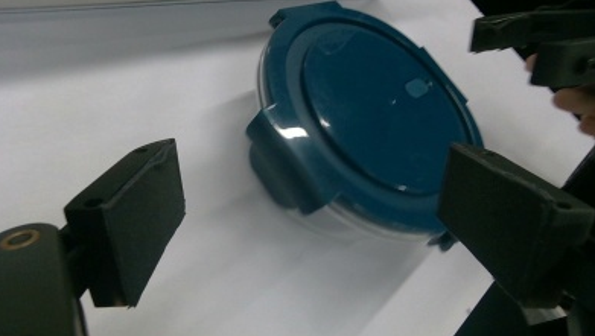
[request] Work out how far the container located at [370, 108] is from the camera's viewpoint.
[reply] around 0.170 metres
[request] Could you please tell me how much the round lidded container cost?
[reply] I'm sorry, but the photo can't show what it cost.
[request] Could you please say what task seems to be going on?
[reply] The gripper seems to be reaching for, or handling, a round container with a blue lid.
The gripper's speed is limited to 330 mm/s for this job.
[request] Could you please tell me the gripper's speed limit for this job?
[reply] 330 mm/s.
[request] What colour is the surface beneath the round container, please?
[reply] White or pale grey.
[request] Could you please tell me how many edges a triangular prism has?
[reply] Nine edges.
